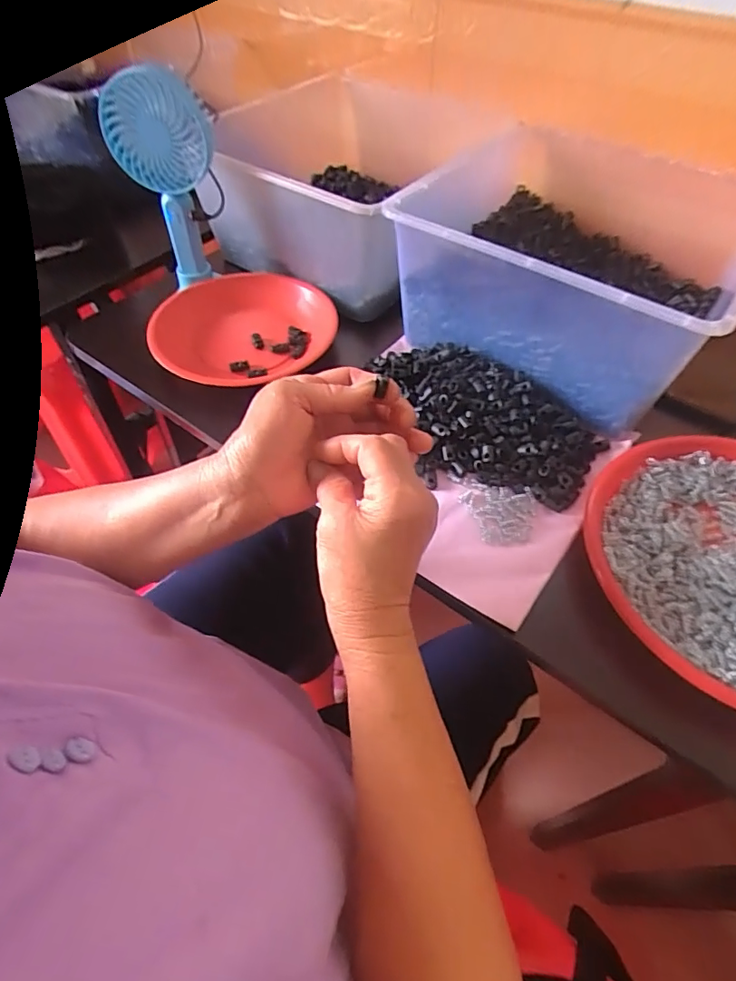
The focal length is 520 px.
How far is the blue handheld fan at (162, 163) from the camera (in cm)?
53.0
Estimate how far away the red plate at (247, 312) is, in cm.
56.7
